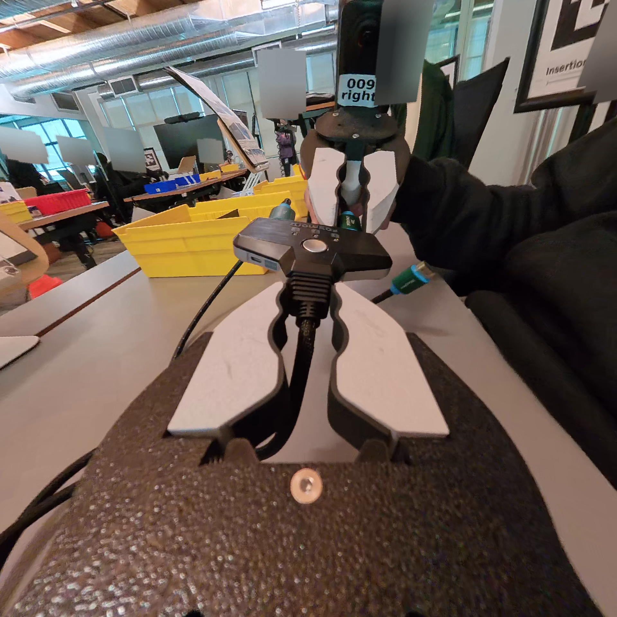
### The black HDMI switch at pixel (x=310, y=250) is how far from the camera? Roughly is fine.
About 15 centimetres

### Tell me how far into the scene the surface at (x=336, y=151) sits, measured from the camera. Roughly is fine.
About 22 centimetres

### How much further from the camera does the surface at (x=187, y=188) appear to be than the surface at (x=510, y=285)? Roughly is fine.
About 279 centimetres

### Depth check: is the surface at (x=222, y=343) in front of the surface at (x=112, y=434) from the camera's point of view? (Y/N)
N

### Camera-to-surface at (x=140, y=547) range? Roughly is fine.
About 4 centimetres

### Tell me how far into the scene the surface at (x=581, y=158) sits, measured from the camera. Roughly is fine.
About 26 centimetres

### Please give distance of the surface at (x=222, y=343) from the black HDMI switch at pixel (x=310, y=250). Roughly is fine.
About 8 centimetres

